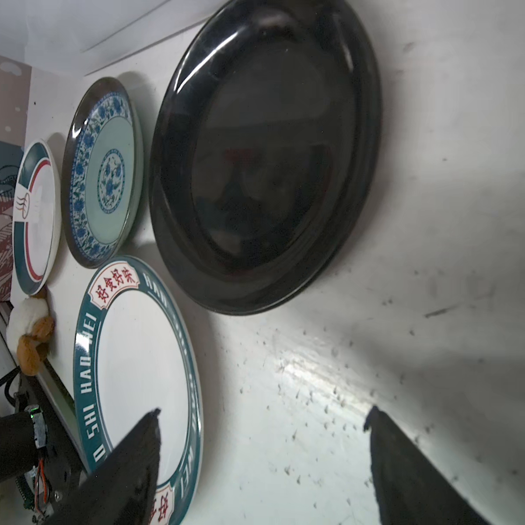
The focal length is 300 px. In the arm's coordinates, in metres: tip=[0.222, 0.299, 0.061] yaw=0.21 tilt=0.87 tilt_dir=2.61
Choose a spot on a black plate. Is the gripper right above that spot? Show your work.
Black plate: at (266, 159)
Going straight down, the gripper lands at: (332, 386)
Gap right in the picture ≈ -0.031 m
Gap up in the picture ≈ 0.101 m
Picture right, in the arm's axes = (cos(yaw), sin(yaw)) = (cos(0.21), sin(0.21)) = (0.978, 0.208)
Picture up, in the arm's axes = (-sin(yaw), cos(yaw)) = (-0.208, 0.978)
Move = gap right * picture right + gap up * picture up = -0.031 * (0.978, 0.208) + 0.101 * (-0.208, 0.978) = (-0.051, 0.092) m
New position = tip + move = (0.222, 0.299) + (-0.051, 0.092) = (0.171, 0.391) m
Distance to move = sqrt((-0.051)^2 + 0.092^2) = 0.105 m
Lined up (within 0.02 m)? 0.105 >= 0.02, so no
